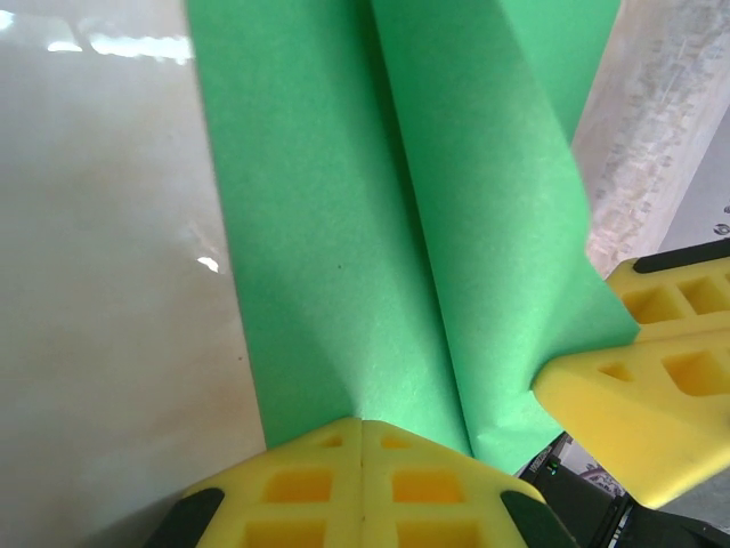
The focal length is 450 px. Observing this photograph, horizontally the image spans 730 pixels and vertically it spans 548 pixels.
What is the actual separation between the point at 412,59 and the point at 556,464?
407 mm

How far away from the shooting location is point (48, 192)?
0.117ft

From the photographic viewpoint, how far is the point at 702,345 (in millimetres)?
87

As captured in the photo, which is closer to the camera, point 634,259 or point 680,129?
point 634,259

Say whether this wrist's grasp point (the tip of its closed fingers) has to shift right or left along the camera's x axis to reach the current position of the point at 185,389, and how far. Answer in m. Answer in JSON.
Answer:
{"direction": "left", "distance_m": 0.022}

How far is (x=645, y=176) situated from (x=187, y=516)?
26.4cm

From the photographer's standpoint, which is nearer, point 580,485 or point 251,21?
point 251,21

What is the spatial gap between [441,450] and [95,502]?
0.052 metres

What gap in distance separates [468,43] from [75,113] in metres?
0.044

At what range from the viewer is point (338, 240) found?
0.220 feet

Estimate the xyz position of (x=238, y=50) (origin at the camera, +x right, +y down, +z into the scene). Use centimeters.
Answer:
(-1.2, -2.2, 4.4)

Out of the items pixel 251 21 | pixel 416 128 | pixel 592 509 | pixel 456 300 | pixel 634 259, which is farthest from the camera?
pixel 592 509

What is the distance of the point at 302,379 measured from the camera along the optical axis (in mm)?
72

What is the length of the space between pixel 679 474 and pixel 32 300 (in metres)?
0.105

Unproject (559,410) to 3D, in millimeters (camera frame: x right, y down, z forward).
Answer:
(42, 28, 93)

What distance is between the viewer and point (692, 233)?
0.538 meters

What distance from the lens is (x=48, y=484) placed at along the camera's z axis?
0.047 meters

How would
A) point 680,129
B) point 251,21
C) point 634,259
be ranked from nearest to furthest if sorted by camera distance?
point 251,21 < point 634,259 < point 680,129

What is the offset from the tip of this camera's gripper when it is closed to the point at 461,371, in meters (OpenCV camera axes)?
(0.023, -0.013, 0.008)

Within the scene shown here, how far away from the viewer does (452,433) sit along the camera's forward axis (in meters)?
0.127

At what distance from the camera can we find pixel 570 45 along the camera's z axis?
0.309 feet

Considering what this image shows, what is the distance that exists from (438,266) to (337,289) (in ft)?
0.078

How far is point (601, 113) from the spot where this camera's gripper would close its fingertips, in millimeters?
120

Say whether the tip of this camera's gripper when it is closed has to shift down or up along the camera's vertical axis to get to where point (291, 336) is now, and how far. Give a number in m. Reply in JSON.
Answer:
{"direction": "up", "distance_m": 0.026}

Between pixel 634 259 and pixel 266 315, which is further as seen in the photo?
pixel 634 259

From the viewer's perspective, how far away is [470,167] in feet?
0.217

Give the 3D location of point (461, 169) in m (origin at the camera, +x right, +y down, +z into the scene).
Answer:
(0.015, -0.016, 0.067)
